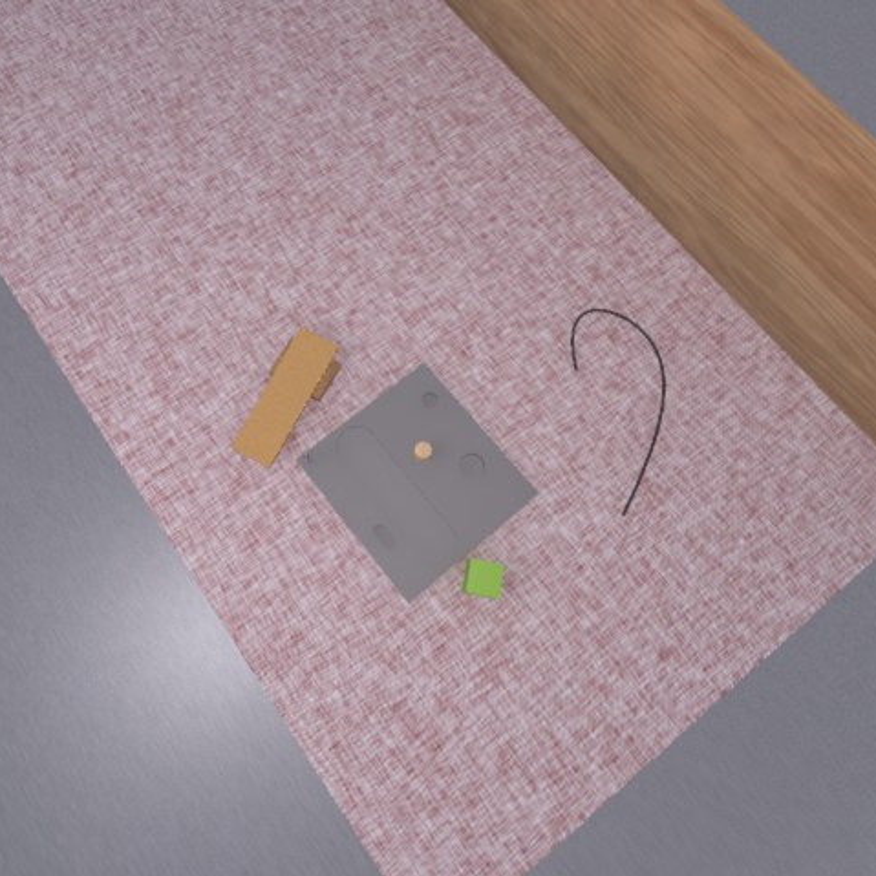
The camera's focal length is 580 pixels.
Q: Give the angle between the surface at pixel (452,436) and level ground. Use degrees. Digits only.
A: 0
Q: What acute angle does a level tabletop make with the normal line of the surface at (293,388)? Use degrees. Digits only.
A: 82
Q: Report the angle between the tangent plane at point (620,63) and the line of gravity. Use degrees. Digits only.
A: 0
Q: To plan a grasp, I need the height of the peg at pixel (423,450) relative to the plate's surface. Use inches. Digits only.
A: 0.9
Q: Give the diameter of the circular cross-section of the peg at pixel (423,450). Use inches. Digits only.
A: 0.7
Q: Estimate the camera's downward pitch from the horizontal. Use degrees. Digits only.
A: 74
